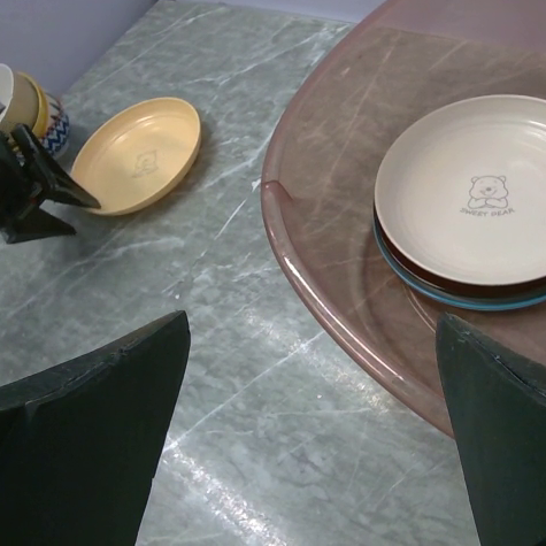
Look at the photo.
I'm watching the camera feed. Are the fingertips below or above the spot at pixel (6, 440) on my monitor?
Above.
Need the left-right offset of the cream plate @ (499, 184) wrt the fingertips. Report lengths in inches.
6.2 inches right.
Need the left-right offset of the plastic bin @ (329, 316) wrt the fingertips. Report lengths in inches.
0.3 inches right.
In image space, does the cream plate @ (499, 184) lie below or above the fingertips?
Above.
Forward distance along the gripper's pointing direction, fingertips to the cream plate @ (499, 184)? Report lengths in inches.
9.2 inches.
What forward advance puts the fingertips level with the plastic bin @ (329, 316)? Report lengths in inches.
2.2 inches.
